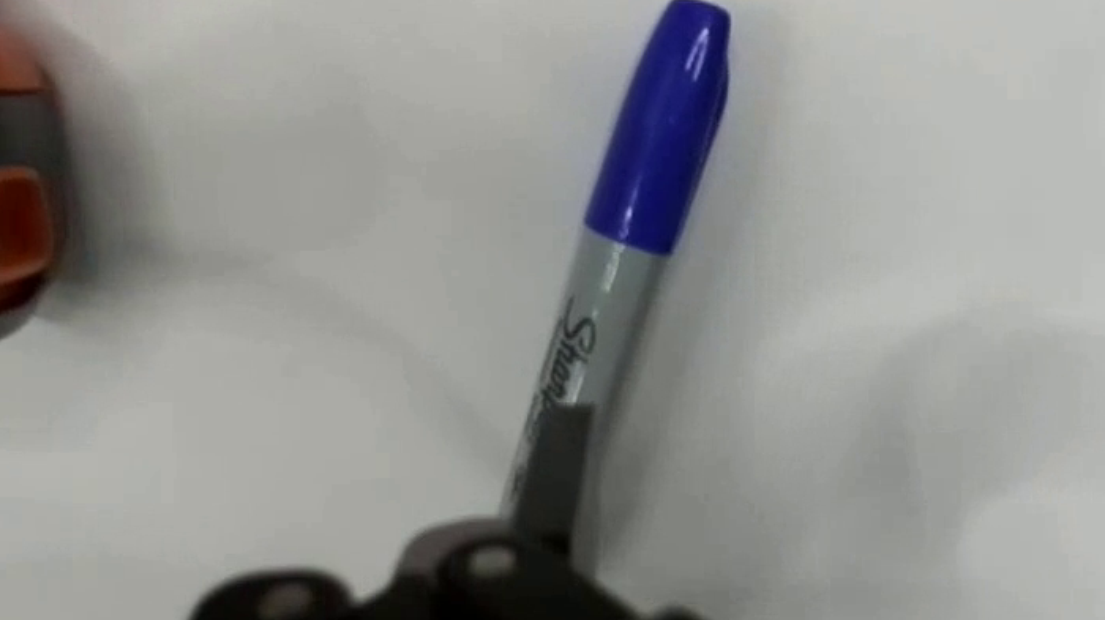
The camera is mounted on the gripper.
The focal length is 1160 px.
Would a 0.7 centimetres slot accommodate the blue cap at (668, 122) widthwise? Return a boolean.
false
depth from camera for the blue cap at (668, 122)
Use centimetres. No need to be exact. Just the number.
22
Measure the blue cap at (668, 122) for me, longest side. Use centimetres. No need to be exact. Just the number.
5
